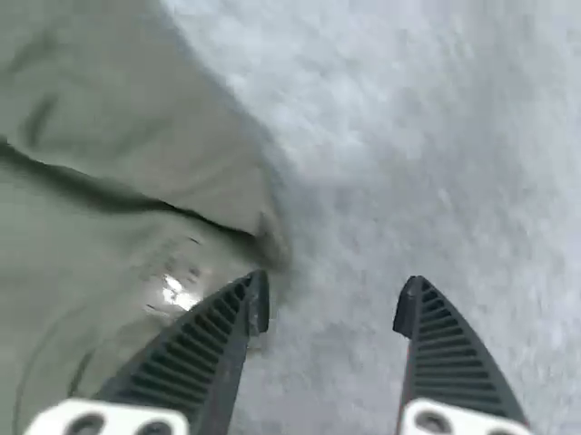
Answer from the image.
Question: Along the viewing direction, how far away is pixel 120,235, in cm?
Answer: 16.3cm.

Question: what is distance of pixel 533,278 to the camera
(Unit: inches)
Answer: 8.4in.

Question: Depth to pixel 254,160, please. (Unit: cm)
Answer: 17.3cm.

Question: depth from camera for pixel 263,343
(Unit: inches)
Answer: 7.7in.

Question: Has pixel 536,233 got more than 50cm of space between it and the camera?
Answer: No.

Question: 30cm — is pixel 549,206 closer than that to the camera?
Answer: Yes.

